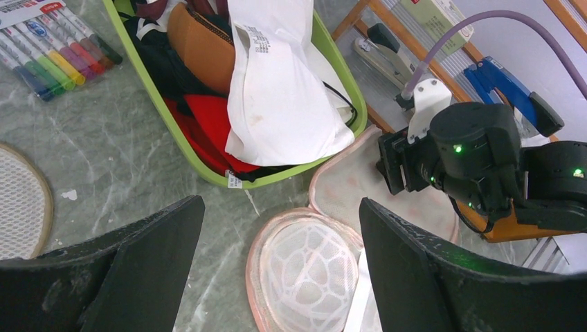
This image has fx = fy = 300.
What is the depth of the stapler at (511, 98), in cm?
42.1
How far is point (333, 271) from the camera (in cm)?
40.7
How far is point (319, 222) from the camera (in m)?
0.423
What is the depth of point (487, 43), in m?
0.500
